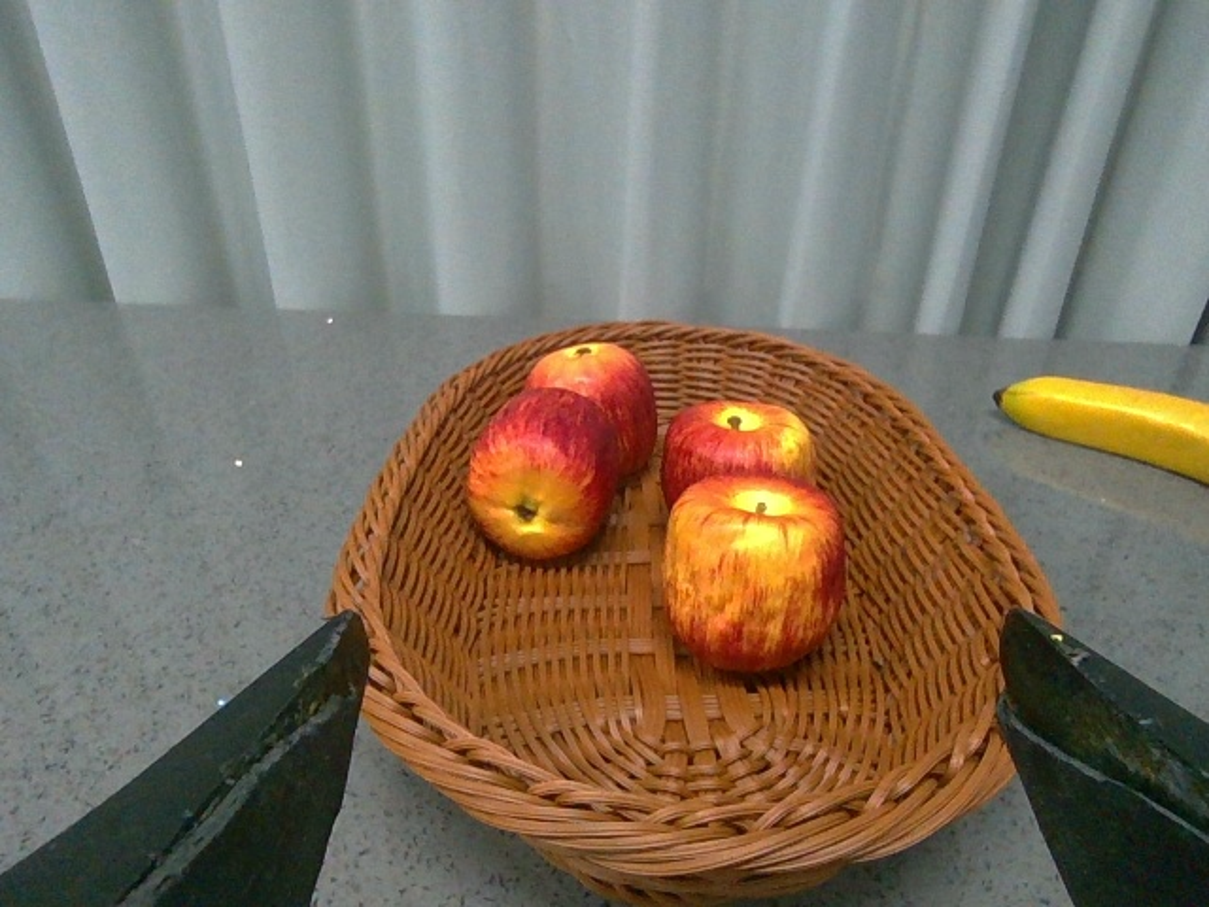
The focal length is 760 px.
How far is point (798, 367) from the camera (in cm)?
42.6
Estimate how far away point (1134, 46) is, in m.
0.54
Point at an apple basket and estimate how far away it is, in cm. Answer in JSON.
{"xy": [535, 690], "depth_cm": 27.7}
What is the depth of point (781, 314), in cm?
67.5
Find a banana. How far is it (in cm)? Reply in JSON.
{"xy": [1160, 429], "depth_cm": 44.5}
